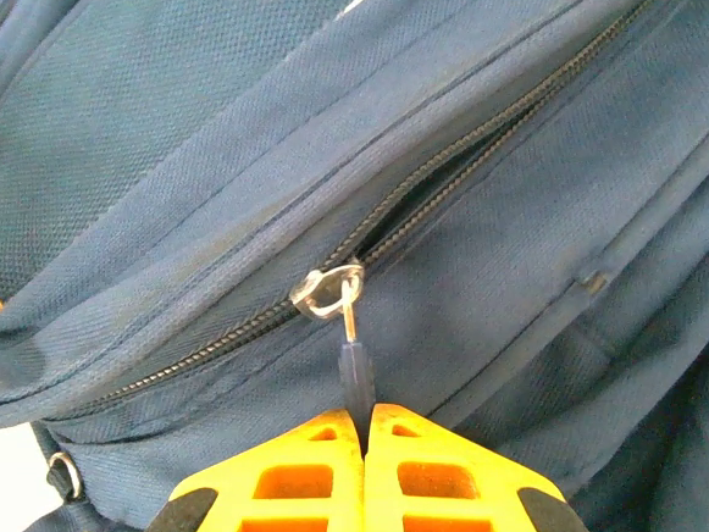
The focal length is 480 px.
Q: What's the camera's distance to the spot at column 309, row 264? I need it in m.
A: The spot at column 309, row 264 sits about 0.094 m away.
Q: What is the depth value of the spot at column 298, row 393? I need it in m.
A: The camera is 0.103 m from the spot at column 298, row 393.
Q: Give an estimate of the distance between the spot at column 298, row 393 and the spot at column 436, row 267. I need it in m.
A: Close to 0.040 m.
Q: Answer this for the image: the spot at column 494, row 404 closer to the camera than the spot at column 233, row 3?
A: Yes
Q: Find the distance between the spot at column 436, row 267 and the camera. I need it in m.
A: It's 0.102 m away.
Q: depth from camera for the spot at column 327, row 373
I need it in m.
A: Roughly 0.101 m.
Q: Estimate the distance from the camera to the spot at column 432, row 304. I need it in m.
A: It's roughly 0.102 m from the lens.
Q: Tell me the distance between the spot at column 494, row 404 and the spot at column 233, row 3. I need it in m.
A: Around 0.122 m.
